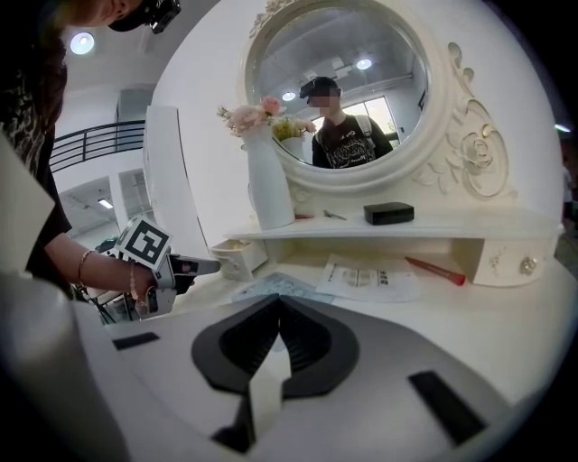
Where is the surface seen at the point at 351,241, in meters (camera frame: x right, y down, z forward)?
(0.147, 0.025, 0.287)

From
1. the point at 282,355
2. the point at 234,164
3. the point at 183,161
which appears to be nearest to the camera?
the point at 282,355

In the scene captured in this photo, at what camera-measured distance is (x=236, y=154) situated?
1.399 feet

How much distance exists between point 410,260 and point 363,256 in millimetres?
92

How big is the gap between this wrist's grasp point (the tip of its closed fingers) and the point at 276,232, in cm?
17.3

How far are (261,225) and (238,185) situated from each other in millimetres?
239

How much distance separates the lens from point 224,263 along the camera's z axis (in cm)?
28.9

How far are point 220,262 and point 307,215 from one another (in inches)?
9.35

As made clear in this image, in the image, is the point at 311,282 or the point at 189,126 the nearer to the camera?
the point at 311,282

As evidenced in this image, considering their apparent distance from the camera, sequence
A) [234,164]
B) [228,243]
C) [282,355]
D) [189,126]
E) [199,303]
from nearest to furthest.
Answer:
[282,355] < [199,303] < [228,243] < [234,164] < [189,126]

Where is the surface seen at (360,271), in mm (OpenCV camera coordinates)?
(134, 73, 221)

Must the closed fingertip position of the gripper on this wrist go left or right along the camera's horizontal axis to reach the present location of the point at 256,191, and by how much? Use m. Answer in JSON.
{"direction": "left", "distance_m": 0.058}

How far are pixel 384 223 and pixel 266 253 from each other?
9.90 inches

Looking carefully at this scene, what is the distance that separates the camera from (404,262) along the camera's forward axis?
0.199 m

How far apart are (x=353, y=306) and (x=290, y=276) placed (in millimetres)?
134

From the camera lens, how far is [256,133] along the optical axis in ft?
0.856

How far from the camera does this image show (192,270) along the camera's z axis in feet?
0.728

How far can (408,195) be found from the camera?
200 mm

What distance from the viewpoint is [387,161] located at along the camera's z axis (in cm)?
19.9

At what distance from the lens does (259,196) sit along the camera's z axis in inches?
11.63

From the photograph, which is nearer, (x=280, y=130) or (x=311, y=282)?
(x=311, y=282)

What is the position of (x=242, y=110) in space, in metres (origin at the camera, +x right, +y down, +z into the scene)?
(-0.096, -0.266, 0.237)

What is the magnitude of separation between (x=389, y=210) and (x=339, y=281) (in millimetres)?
134

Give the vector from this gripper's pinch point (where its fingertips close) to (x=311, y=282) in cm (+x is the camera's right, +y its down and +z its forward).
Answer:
(5.2, 4.0, 12.4)

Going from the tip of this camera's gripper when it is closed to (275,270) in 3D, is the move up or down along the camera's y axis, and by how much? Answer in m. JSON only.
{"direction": "down", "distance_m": 0.037}

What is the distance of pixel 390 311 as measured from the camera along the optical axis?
130 millimetres

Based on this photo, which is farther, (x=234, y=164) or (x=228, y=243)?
(x=234, y=164)
